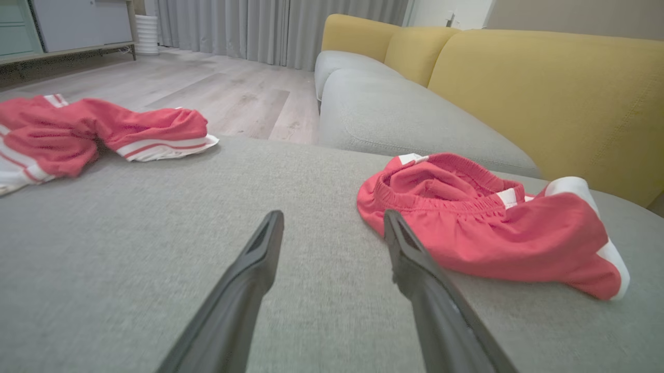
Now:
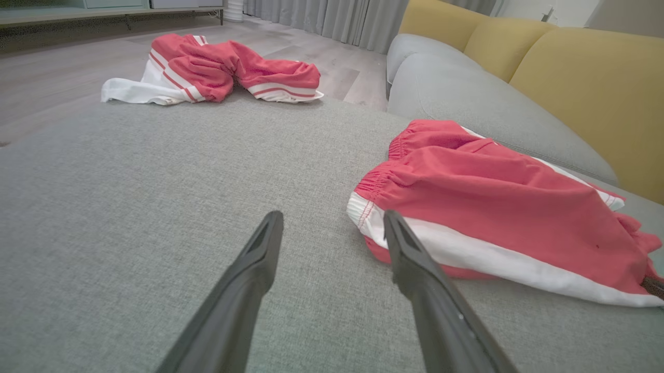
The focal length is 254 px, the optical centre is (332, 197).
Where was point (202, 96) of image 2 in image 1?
[49, 175]
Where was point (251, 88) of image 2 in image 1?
[120, 150]
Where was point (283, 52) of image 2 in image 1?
[206, 81]
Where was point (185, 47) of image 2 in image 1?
[27, 115]
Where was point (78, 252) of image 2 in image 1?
out of view
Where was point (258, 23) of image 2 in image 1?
[176, 53]
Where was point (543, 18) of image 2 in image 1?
[448, 24]
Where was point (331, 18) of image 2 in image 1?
[253, 42]
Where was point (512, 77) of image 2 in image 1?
[429, 82]
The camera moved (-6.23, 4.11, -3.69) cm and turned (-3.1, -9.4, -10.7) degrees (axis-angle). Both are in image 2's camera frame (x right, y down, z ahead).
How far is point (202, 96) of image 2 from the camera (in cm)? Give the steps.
In image 1: (49, 175)
Lens distortion: too large to triangulate
Depth by eye ≈ 30.0 cm
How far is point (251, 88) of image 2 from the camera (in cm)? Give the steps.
In image 1: (120, 150)
Lens distortion: too large to triangulate
Depth by eye ≈ 33.5 cm
